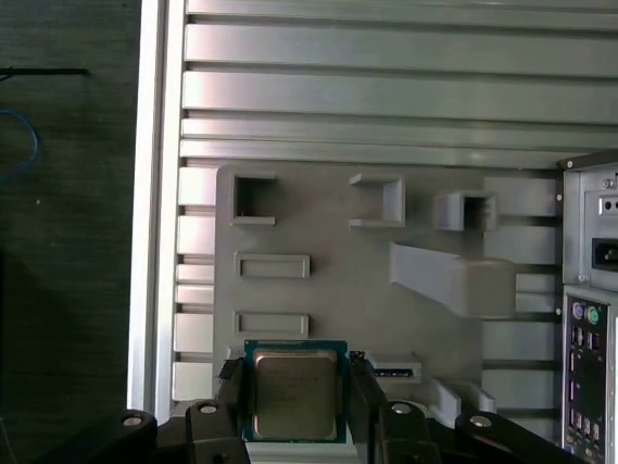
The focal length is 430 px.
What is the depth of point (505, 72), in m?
0.357
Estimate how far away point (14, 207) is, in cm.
119.7
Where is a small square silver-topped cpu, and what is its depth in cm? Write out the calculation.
Pixel: (295, 383)
Opposite edges: (295, 439), (296, 351)
Apparent size = √((296 − 295)² + (439 − 351)²) = 88 px
Real size ≈ 3.1 cm
Depth = focal length × real size ÷ apparent size = 430 × 3.1 ÷ 88 = 15.1 cm
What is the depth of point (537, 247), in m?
0.355
